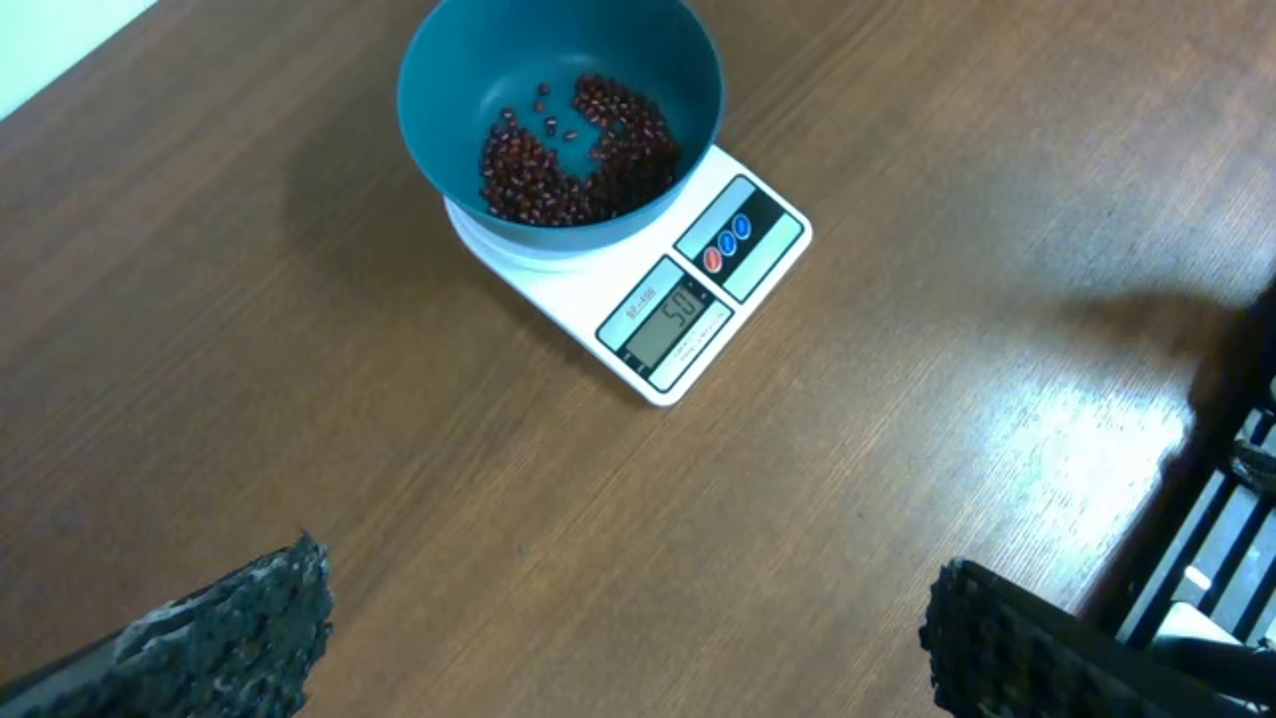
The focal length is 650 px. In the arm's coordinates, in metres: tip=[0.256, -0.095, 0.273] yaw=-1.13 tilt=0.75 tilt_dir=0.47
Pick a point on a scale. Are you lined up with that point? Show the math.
Scale: pixel (652, 298)
Going straight down, the gripper lands at: (650, 563)
Error right in the picture ≈ 0.001 m
Error up in the picture ≈ 0.153 m
Picture right, in the arm's axes = (cos(yaw), sin(yaw)) = (cos(-1.13), sin(-1.13)) = (0.427, -0.904)
Picture up, in the arm's axes = (-sin(yaw), cos(yaw)) = (0.904, 0.427)
Move = error right × picture right + error up × picture up = 0.001 × (0.427, -0.904) + 0.153 × (0.904, 0.427) = (0.139, 0.064) m
New position = tip + move = (0.256, -0.095) + (0.139, 0.064) = (0.395, -0.031) m
Length of the move = √(0.139² + 0.064²) = 0.153 m
Lined up (within 0.02 m)? 0.153 ≥ 0.02, so no
